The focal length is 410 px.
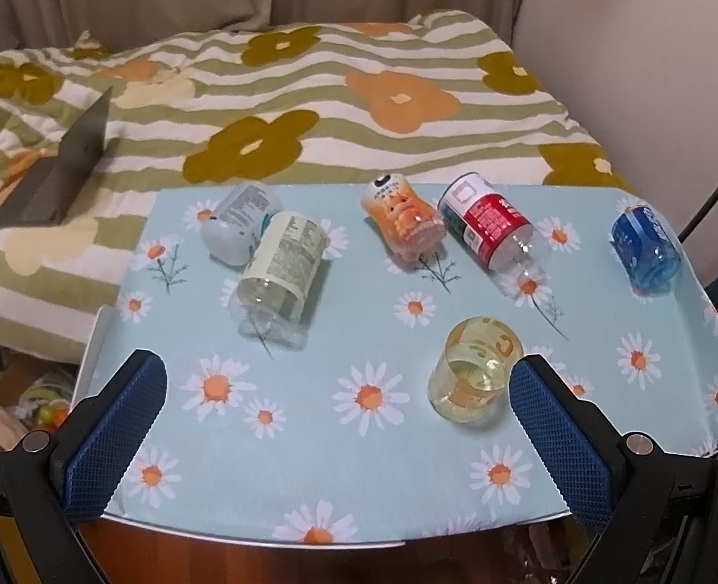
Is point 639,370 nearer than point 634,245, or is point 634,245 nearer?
point 639,370

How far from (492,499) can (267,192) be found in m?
0.360

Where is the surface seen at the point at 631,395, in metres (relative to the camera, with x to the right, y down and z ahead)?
(0.276, 0.114, 0.340)

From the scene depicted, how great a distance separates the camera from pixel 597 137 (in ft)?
3.277

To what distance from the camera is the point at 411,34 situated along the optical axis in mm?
1195

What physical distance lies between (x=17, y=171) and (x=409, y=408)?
1095 millimetres

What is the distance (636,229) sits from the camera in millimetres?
400

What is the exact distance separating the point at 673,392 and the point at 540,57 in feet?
4.292

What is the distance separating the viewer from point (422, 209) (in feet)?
1.285

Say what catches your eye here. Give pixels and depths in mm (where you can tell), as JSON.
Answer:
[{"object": "daisy tablecloth", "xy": [362, 455], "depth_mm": 315}, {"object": "clear yellow-tinted cup", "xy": [472, 370]}, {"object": "laptop", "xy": [64, 169], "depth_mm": 622}]

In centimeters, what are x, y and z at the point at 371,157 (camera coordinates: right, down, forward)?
(2.6, -26.5, 78.2)

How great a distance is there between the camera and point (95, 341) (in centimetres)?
32.0

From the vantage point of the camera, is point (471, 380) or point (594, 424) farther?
point (471, 380)

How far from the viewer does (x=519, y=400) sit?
0.359 ft

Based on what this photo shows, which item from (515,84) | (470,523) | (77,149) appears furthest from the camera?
(515,84)

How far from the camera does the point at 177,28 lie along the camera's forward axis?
47.16 inches

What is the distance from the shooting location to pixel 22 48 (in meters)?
1.041

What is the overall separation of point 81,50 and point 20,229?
1.053m
